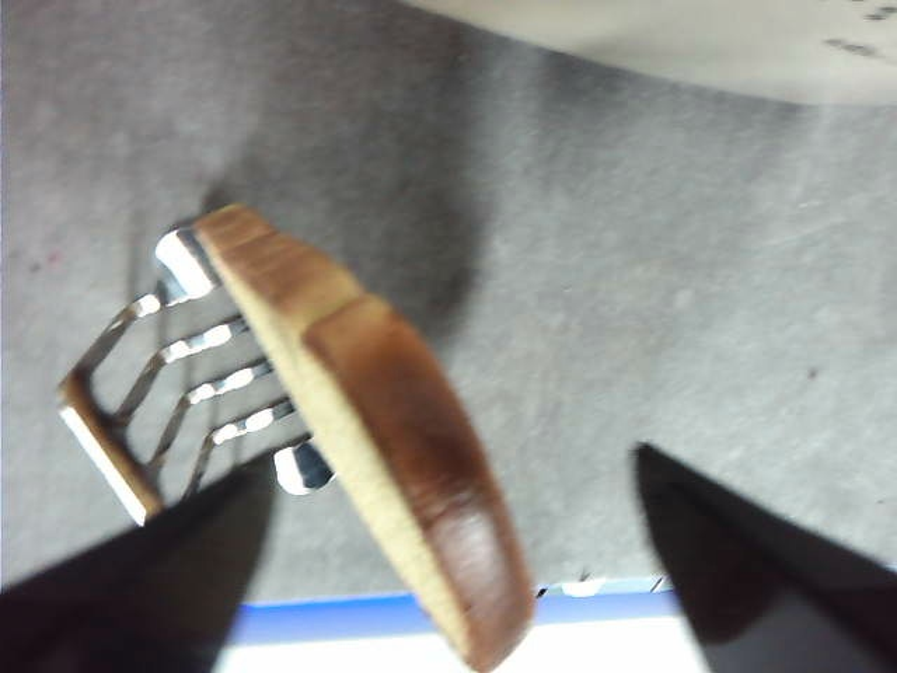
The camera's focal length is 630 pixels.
Is the slice @ (380, 422) to the right of the rack @ (170, 407) or to the left of it, in the image?
Options: right | left
Answer: right
Would the gripper's fingertips be past the rack @ (170, 407) after a 4 cm push forward?
Options: No | Yes
Answer: No
hey, quick one: if someone slid the rack @ (170, 407) over to the slice @ (380, 422), would it be getting closer to the camera or farther from it?
Options: farther | closer
Answer: closer
